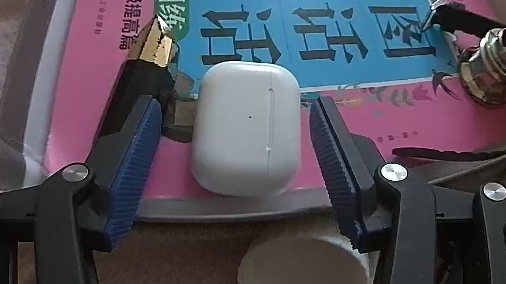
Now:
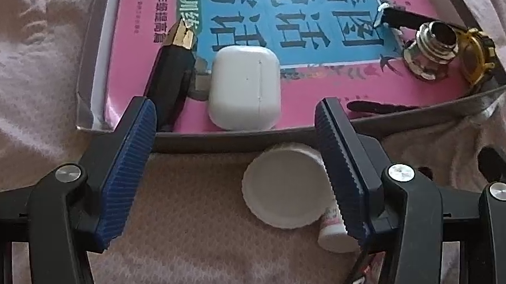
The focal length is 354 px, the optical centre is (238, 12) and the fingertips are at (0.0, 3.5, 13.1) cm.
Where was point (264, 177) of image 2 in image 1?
[271, 266]
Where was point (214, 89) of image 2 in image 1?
[200, 128]
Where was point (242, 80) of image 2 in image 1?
[242, 117]
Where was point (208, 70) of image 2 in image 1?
[194, 94]
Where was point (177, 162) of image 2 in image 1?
[144, 236]
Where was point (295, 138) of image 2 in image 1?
[319, 211]
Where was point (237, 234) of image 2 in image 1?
out of view
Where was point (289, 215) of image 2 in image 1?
out of view
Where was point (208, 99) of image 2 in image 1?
[192, 142]
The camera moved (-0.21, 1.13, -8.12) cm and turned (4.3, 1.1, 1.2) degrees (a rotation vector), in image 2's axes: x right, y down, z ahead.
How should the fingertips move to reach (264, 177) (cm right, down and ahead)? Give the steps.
In image 1: (271, 266)
Lens distortion: too large to triangulate
Depth by eye ~ 17.9 cm
Right of the camera ~ 1.4 cm
Down from the camera ~ 9.0 cm
From the fingertips = (right, down, depth) - fingertips = (1.4, 9.0, 17.9) - (0.0, 3.5, 13.1) = (1.4, 5.5, 4.8) cm
Is that point where the fingertips would close? no
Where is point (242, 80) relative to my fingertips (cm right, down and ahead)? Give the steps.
In image 1: (242, 117)
Lens distortion: small
Corrected for the turn = (242, 117) rotated by (-4.3, -1.1, -1.2) degrees = (238, 147)
Parallax in y = 147 - 80 = 67 px
Pixels from centre = 147 - 12 = 135 px
Depth = (focal length * move down - pixels from centre * move ahead) / parallax = (354 * 1.13 - 135 * (-8.12)) / 67 = (400.02 - (-1096.2)) / 67 = 1496.22 / 67 = 22.3 cm
Right of the camera = (x - centre x) * depth / focal length = (242 - 238) * 22.3 / 354 = 0.3 cm
Down from the camera = (y - centre y) * depth / focal length = (80 - 12) * 22.3 / 354 = 4.3 cm
From the fingertips = (right, down, depth) - fingertips = (0.3, 4.3, 22.3) - (0.0, 3.5, 13.1) = (0.3, 0.8, 9.2) cm
Is that point where the fingertips would close? no
